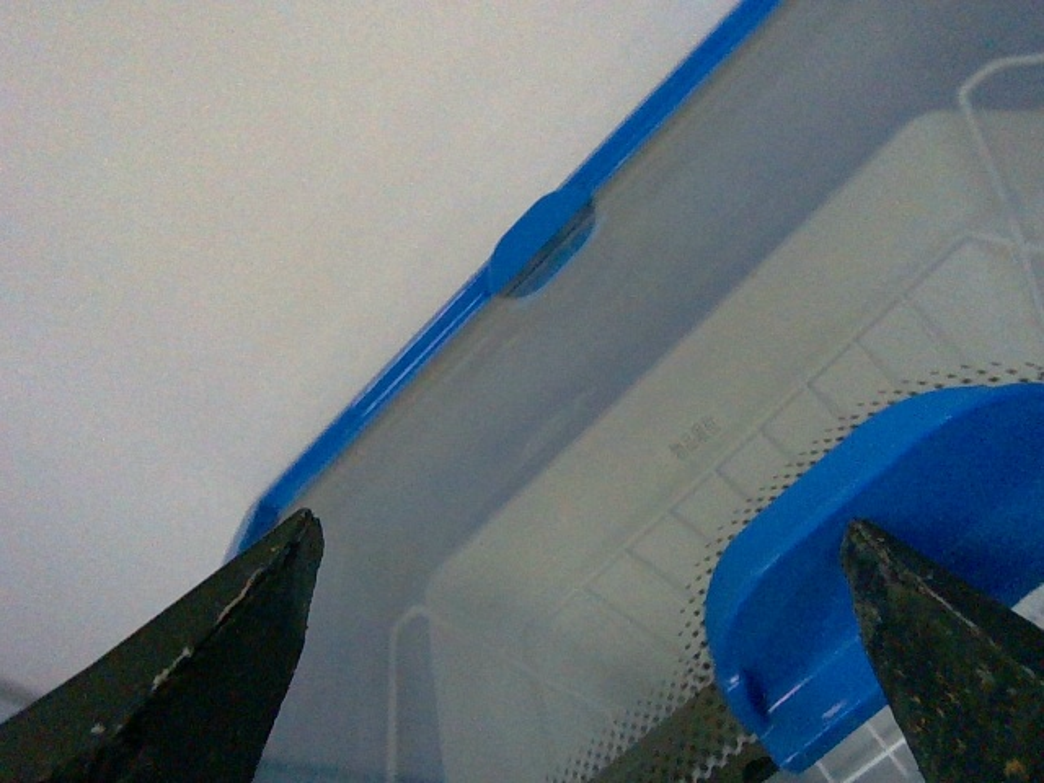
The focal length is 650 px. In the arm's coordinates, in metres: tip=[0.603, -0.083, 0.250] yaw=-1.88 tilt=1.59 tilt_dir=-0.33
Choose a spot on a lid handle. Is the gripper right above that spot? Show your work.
Lid handle: at (800, 552)
Where the gripper would land: (687, 627)
Offset right in the image ~ 0.023 m
Offset up in the image ~ -0.004 m
Image right, in the arm's axes = (cos(yaw), sin(yaw)) = (cos(-1.88), sin(-1.88)) = (-0.304, -0.953)
Image up, in the arm's axes = (-sin(yaw), cos(yaw)) = (0.953, -0.304)
Move = offset right * image right + offset up * image up = 0.023 * (-0.304, -0.953) + (-0.004) * (0.953, -0.304) = (-0.011, -0.021) m
New position = tip + move = (0.603, -0.083) + (-0.011, -0.021) = (0.592, -0.104) m
Distance to move = sqrt((-0.011)**2 + (-0.021)**2) = 0.024 m
Lined up (within 0.02 m)? 0.024 >= 0.02, so no
